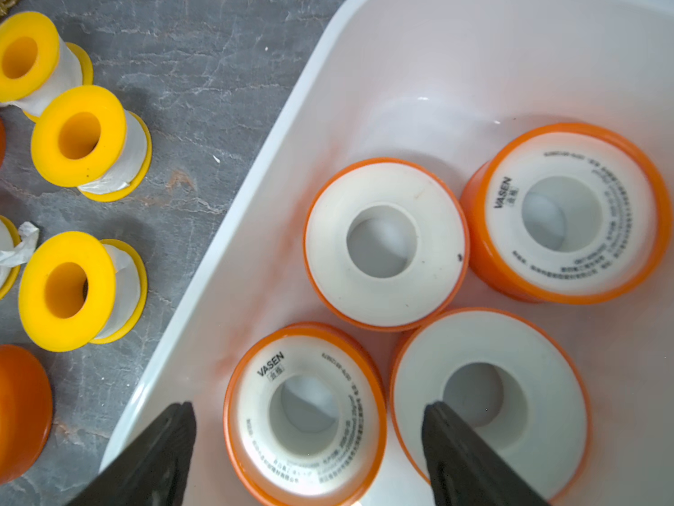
<question>please estimate depth for the storage box near <240, 238></question>
<answer>104 mm</answer>
<question>please estimate depth for the point at <510, 345></question>
<answer>125 mm</answer>
<question>please estimate depth for the point at <429, 14></question>
<answer>121 mm</answer>
<question>please estimate depth for the point at <80, 127></question>
<answer>164 mm</answer>
<question>please estimate depth for the point at <295, 240></question>
<answer>150 mm</answer>
<question>please estimate depth for the point at <406, 227></question>
<answer>140 mm</answer>
